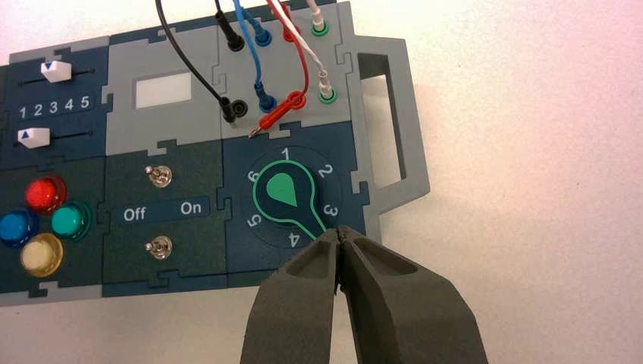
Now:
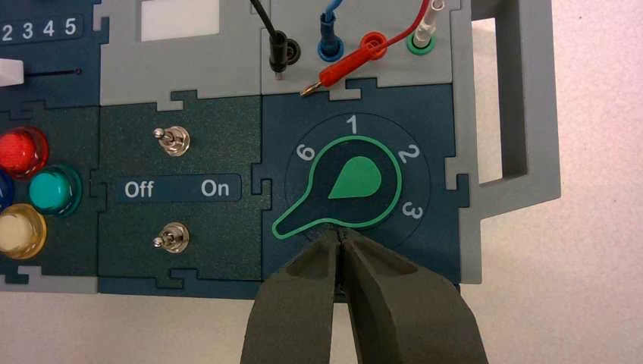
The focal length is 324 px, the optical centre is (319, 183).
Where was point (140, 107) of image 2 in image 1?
[135, 154]
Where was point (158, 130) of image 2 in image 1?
[148, 168]
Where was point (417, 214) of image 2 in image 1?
[334, 212]
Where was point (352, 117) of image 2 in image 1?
[285, 149]
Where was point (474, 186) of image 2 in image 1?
[371, 189]
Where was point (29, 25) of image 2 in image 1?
[55, 103]
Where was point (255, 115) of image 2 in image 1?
[218, 153]
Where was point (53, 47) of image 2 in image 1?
[72, 117]
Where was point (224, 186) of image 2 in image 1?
[197, 205]
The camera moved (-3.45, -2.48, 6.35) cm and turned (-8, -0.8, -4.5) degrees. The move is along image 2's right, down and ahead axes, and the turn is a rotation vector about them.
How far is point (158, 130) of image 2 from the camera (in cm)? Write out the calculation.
Match in image 1: (148, 168)
Lens distortion: small
Without the rotation = (148, 168) rotated by (8, 0.8, 4.5) degrees = (154, 109)
Disparity in y = 109 - 130 = -21 px
Pixels from centre = 109 - 183 = -74 px
Depth = (focal length × move down - pixels from centre × move ahead) / disparity = (324 × (-2.48) - (-74) × 6.35) / (-21) = (-803.52 - (-469.9)) / (-21) = -333.62 / (-21) = 15.9 cm
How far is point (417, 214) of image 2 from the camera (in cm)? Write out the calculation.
Match in image 1: (334, 212)
Lens distortion: small
Without the rotation = (334, 212) rotated by (8, 0.8, 4.5) degrees = (338, 168)
Disparity in x = 338 - 417 = -79 px
Pixels from centre = 338 - 319 = 19 px
Depth = (focal length × move right - pixels from centre × move ahead) / disparity = (324 × (-3.45) - 19 × 6.35) / (-79) = (-1117.8 - 120.65) / (-79) = -1238.45 / (-79) = 15.7 cm
